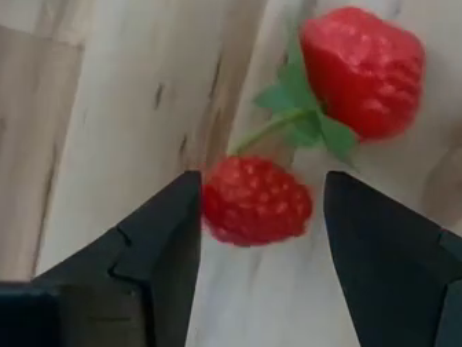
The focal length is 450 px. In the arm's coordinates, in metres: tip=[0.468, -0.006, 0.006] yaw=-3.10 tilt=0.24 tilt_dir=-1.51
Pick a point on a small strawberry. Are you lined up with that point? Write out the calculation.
Small strawberry: at (256, 200)
Where the gripper would land: (271, 191)
Error right in the image ≈ -0.004 m
Error up in the image ≈ -0.003 m
Image right, in the arm's axes = (cos(yaw), sin(yaw)) = (cos(-3.10), sin(-3.10)) = (-0.999, -0.042)
Image up, in the arm's axes = (-sin(yaw), cos(yaw)) = (0.042, -0.999)
Move = error right × image right + error up × image up = -0.004 × (-0.999, -0.042) + (-0.003) × (0.042, -0.999) = (0.004, 0.003) m
Goal = tip + move = (0.468, -0.006) + (0.004, 0.003) = (0.472, -0.003) m
Length of the move = √(0.004² + 0.003²) = 0.005 m
Lined up (within 0.02 m)? 0.005 < 0.02, so yes
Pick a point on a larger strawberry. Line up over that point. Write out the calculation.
Larger strawberry: at (363, 72)
Where the gripper would land: (271, 191)
Error right in the image ≈ 0.019 m
Error up in the image ≈ 0.029 m
Image right, in the arm's axes = (cos(yaw), sin(yaw)) = (cos(-3.10), sin(-3.10)) = (-0.999, -0.042)
Image up, in the arm's axes = (-sin(yaw), cos(yaw)) = (0.042, -0.999)
Move = error right × image right + error up × image up = 0.019 × (-0.999, -0.042) + 0.029 × (0.042, -0.999) = (-0.018, -0.030) m
Goal = tip + move = (0.468, -0.006) + (-0.018, -0.030) = (0.450, -0.036) m
Length of the move = √((-0.018)² + (-0.030)²) = 0.035 m
Lined up before moving (within 0.02 m)? 0.035 ≥ 0.02, so no
